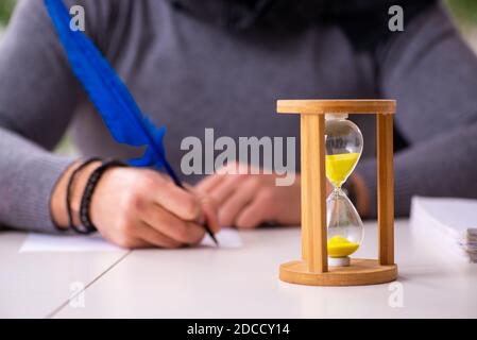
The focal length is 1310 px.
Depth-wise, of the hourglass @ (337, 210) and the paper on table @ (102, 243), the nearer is the hourglass.
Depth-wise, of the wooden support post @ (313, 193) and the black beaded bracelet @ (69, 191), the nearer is the wooden support post.
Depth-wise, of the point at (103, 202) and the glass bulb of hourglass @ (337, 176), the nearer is the glass bulb of hourglass @ (337, 176).
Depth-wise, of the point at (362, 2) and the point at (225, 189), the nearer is the point at (225, 189).
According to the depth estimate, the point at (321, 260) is 1.14 m from the camera.
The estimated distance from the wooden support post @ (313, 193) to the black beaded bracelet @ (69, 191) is 0.39 m.
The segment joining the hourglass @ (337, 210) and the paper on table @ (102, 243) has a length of 0.34 m.
